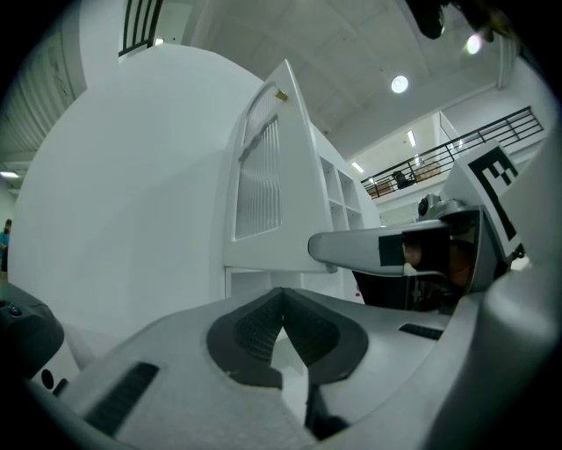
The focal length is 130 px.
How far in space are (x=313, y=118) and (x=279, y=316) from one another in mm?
5174

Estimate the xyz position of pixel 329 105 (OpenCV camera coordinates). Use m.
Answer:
(1.594, -3.887, 3.395)

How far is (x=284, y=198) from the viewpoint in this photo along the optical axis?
0.16 m

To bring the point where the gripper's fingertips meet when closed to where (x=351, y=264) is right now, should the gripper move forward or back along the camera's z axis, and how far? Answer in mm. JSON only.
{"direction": "back", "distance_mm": 24}

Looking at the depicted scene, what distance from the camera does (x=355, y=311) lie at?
0.210ft

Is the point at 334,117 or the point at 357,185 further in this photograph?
the point at 334,117

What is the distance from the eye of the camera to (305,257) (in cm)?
13.2

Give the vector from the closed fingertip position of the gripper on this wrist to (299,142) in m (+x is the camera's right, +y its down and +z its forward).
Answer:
(0.016, -0.159, 0.048)

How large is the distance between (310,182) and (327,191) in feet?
2.71

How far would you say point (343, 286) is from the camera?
99.6 centimetres

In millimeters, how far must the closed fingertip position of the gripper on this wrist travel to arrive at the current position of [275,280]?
540

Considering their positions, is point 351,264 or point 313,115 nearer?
point 351,264

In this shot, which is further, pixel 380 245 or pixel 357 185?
pixel 357 185

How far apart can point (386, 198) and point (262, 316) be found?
463.6cm

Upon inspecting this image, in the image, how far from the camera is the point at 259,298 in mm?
88

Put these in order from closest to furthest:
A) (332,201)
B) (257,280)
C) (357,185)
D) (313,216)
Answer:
1. (313,216)
2. (257,280)
3. (332,201)
4. (357,185)

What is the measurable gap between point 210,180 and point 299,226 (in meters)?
0.62

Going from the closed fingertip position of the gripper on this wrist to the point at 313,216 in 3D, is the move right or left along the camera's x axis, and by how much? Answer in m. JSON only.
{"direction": "right", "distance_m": 0.025}

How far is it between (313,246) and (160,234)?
1.952 feet

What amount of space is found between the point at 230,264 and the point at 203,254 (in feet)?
1.02

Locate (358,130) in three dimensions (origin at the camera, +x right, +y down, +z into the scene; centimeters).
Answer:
(266.2, -320.3, 364.7)

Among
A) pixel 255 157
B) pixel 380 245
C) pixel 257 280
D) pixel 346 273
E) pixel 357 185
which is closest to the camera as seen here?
pixel 380 245

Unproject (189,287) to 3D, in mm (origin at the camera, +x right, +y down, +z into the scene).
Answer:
(-370, 260, 438)

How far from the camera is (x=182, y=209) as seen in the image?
1.615 feet

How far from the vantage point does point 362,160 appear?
4217mm

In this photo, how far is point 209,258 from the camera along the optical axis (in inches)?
20.24

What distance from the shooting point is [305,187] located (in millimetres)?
146
